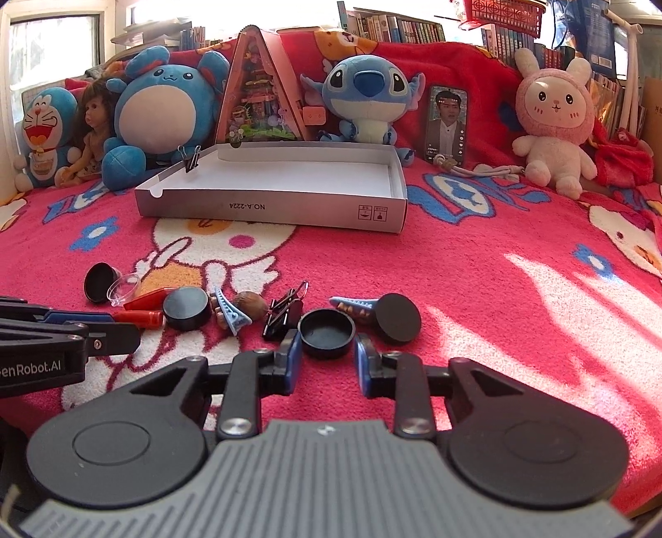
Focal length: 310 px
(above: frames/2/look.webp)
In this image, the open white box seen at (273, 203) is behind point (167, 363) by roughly 12.7 cm.
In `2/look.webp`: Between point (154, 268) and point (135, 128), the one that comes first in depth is point (154, 268).
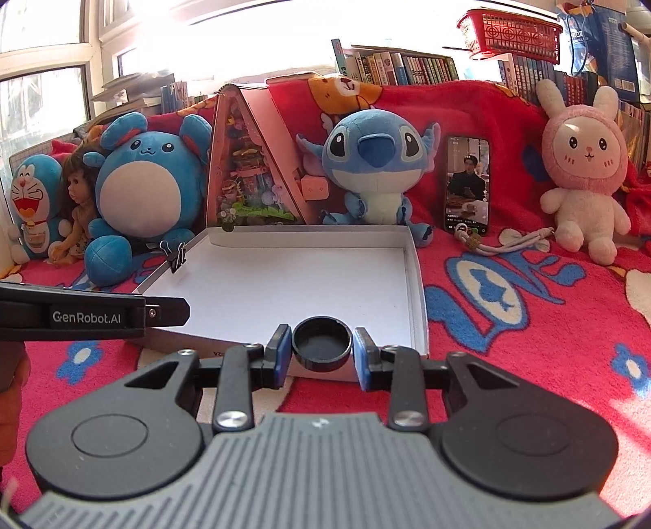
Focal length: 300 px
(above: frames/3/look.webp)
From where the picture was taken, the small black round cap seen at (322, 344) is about 14.8 cm away.
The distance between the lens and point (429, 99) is 44.2 cm.
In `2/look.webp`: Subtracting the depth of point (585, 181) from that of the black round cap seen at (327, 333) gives -22.8 cm.
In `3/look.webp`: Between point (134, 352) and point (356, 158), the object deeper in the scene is point (356, 158).
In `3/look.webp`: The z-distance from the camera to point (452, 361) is 8.2 cm.
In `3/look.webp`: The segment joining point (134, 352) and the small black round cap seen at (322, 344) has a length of 22.9 cm.
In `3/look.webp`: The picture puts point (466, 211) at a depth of 44.0 cm.
